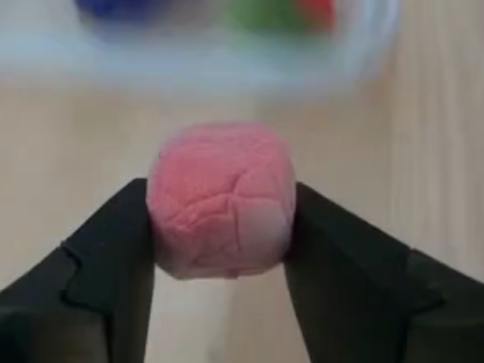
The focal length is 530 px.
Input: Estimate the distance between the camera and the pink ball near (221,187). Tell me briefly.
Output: The depth is 9 cm.
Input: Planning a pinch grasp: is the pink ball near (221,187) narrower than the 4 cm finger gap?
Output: Yes
